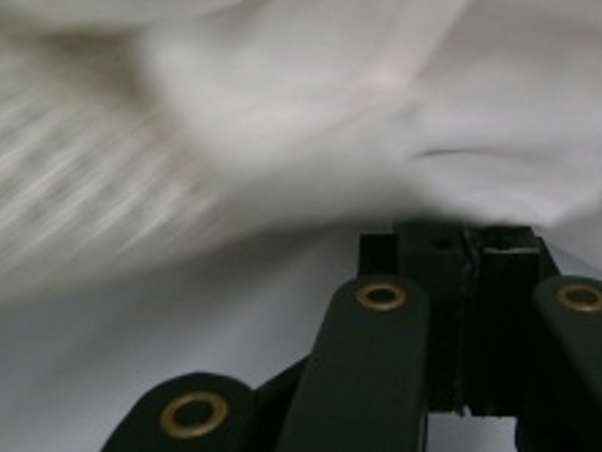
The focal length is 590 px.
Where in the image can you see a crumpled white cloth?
(557, 74)

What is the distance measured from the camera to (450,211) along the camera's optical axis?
0.10m

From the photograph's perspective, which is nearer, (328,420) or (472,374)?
(328,420)

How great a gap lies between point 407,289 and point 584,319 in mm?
23

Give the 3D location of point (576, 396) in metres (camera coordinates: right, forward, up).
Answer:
(0.030, 0.061, -0.019)

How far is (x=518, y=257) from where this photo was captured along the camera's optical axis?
8.3 centimetres

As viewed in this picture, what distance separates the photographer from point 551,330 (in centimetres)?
6.8

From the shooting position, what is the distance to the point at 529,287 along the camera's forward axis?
84 millimetres

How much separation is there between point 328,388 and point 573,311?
0.107 ft

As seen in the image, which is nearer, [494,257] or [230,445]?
[230,445]

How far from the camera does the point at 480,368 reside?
86mm

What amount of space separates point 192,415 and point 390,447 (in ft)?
0.07

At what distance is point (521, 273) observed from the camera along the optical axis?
83 millimetres

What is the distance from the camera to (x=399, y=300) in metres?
0.08

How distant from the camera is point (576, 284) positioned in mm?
75

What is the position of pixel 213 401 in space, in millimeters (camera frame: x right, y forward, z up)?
(-9, 65, -18)

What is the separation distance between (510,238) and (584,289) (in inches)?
0.61
